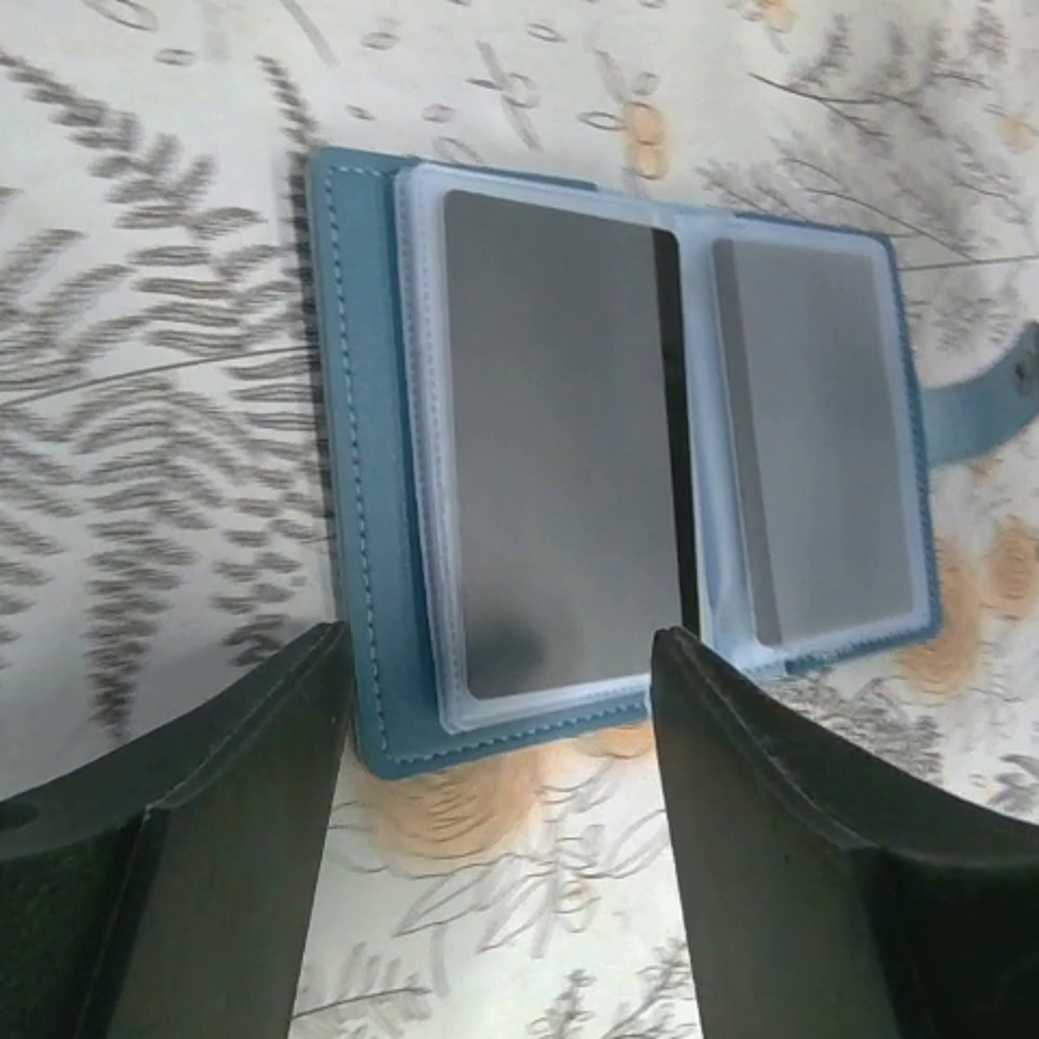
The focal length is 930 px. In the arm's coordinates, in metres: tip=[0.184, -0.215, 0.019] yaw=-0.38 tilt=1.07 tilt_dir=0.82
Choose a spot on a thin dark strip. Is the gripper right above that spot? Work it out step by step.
Thin dark strip: at (678, 431)
Where the gripper would land: (473, 644)
Error right in the picture ≈ 0.046 m
Error up in the picture ≈ 0.041 m
Picture right, in the arm's axes = (cos(yaw), sin(yaw)) = (cos(-0.38), sin(-0.38)) = (0.929, -0.371)
Picture up, in the arm's axes = (-sin(yaw), cos(yaw)) = (0.371, 0.929)
Move = error right * picture right + error up * picture up = 0.046 * (0.929, -0.371) + 0.041 * (0.371, 0.929) = (0.058, 0.021) m
New position = tip + move = (0.184, -0.215) + (0.058, 0.021) = (0.242, -0.194) m
Distance to move = sqrt(0.058^2 + 0.021^2) = 0.062 m
Lined up (within 0.02 m)? 0.062 >= 0.02, so no
